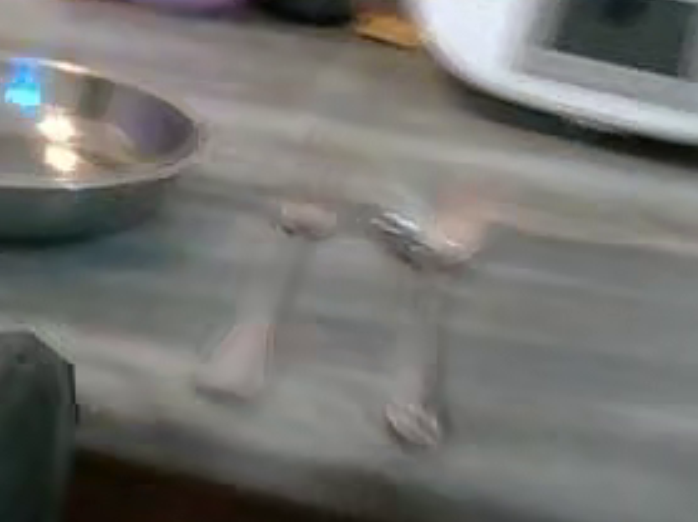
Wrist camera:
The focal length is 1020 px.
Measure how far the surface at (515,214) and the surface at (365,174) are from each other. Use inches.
~2.9 inches

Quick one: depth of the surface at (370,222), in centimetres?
~43.5 centimetres

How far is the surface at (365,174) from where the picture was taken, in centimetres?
~49.8 centimetres

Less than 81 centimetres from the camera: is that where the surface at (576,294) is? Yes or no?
yes

